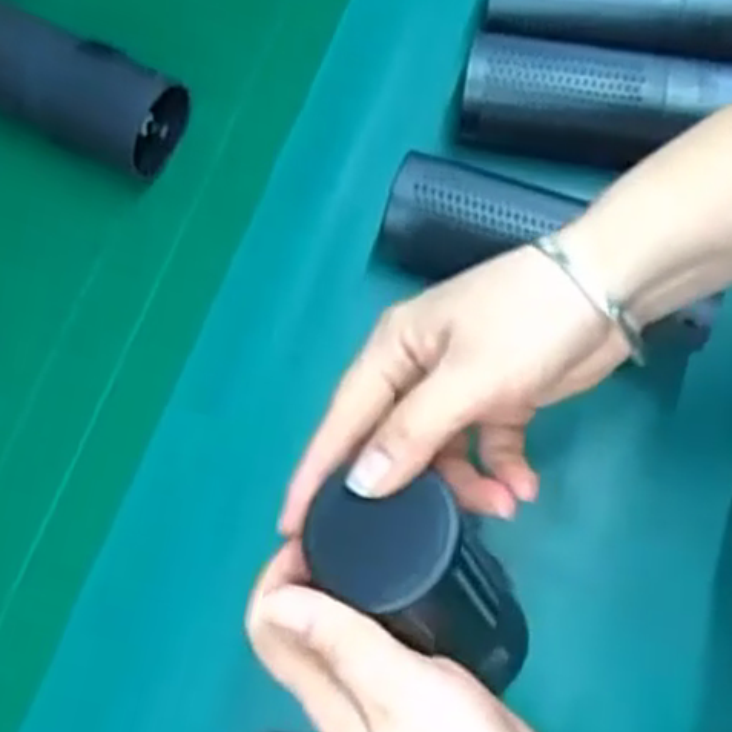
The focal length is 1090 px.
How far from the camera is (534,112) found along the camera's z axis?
53.3 cm

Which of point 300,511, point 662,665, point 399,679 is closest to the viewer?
point 399,679

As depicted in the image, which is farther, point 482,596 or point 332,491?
point 482,596

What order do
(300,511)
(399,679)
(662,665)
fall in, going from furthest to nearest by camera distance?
(662,665) > (300,511) > (399,679)

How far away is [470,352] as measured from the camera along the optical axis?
1.196 ft

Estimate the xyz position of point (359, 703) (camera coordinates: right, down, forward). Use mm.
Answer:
(-2, 105, 350)

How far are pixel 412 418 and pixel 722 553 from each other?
24.6cm

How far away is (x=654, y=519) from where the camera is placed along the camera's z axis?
539 millimetres

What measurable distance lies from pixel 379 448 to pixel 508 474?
0.056m

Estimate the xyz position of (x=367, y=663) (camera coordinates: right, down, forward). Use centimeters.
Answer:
(0.1, 9.3, 35.0)

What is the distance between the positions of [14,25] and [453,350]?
0.334 meters

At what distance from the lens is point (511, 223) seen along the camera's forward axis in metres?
0.502

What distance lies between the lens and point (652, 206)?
1.182 ft

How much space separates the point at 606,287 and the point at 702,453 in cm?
21.3

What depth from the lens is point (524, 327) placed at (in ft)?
1.191

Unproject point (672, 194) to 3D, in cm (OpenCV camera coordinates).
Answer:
(10.3, -5.8, 35.7)

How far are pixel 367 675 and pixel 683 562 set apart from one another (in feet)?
0.796

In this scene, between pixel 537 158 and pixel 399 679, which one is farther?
pixel 537 158

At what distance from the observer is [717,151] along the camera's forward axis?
356mm

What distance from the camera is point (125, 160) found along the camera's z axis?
1.864ft

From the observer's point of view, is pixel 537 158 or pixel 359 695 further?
pixel 537 158

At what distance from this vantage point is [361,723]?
13.75 inches

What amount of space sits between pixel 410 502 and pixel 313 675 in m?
0.063
